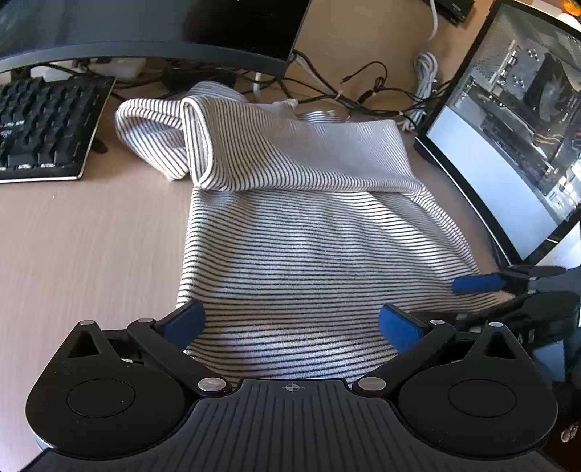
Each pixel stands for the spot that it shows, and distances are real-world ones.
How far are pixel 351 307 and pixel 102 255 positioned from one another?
0.182 m

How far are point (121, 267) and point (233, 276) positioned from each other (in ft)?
0.258

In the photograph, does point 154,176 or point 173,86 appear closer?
point 154,176

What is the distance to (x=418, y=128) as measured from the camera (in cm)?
50.4

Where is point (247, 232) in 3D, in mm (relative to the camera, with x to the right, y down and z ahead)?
(-34, -5, 203)

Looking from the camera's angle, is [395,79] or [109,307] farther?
[395,79]

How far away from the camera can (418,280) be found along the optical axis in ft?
0.753

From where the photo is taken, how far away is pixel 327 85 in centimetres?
38.9

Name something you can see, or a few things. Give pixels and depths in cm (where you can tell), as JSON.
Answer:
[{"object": "glass-sided computer case", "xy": [515, 127]}, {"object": "monitor", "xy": [145, 32], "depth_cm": 16.3}, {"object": "black keyboard", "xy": [43, 131]}, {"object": "striped cloth", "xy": [290, 155], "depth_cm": 25.0}]

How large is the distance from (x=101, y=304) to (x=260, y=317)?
0.103m

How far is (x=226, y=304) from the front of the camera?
161mm

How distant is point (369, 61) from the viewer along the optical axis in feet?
1.353

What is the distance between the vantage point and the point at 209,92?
0.291 m

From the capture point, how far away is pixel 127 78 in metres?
0.298

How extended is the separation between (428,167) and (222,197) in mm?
423

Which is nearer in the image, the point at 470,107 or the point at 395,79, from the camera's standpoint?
the point at 470,107

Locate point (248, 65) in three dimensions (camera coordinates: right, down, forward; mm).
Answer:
(-39, -157, 206)

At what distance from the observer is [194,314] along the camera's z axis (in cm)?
12.1
